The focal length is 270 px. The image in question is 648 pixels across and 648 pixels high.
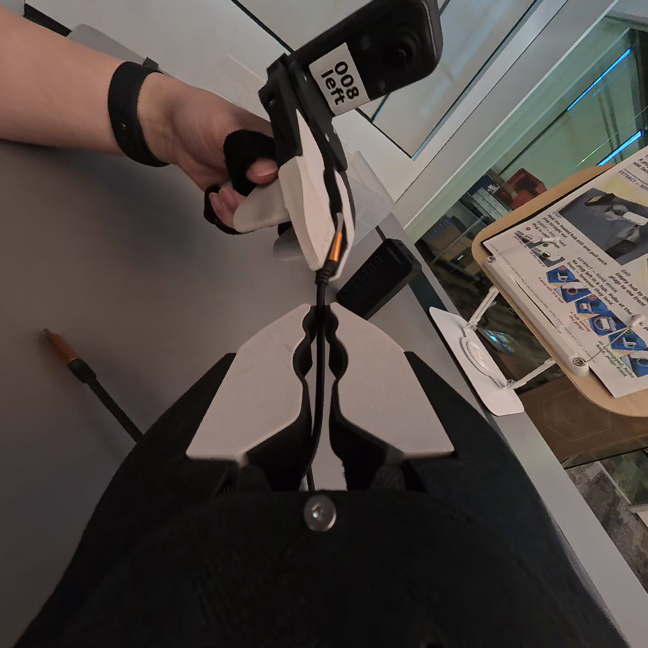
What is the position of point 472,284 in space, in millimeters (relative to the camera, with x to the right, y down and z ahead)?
(2314, -612, 4231)

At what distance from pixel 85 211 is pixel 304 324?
0.237 metres

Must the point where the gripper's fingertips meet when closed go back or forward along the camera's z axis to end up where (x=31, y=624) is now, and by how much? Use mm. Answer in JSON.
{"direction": "back", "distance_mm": 103}

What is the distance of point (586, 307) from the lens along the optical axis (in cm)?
36.9

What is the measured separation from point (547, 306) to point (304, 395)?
452 mm

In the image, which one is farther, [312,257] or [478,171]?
[478,171]

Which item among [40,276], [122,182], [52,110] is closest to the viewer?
[40,276]

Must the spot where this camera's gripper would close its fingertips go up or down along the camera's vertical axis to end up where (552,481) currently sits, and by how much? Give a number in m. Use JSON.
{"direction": "down", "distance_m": 0.250}

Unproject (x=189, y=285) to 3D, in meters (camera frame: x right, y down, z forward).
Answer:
(-0.118, -0.034, 0.240)

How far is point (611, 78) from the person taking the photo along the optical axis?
3074 millimetres

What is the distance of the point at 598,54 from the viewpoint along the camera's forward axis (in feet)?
7.813

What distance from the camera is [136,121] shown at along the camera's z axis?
0.705 ft

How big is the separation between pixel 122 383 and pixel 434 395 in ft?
0.587

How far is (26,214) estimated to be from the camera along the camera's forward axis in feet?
0.635

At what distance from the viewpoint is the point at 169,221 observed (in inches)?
10.71

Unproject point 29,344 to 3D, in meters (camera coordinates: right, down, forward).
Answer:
(-0.164, 0.011, 0.152)

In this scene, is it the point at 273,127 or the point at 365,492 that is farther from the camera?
the point at 273,127

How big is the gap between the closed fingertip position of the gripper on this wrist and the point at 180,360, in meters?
0.119

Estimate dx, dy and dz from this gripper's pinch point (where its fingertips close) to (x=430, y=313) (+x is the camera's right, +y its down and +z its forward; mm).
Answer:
(209, -13, 384)

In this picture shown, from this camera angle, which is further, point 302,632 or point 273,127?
point 273,127

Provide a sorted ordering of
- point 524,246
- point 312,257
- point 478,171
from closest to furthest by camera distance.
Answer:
point 312,257 < point 524,246 < point 478,171

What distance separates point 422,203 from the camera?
10.566 feet

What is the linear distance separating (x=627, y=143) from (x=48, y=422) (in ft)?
20.918

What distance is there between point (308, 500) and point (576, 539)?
522 mm

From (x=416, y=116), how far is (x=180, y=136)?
3.473m

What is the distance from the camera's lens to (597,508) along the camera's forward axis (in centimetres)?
217.8

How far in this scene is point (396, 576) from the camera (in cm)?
4.3
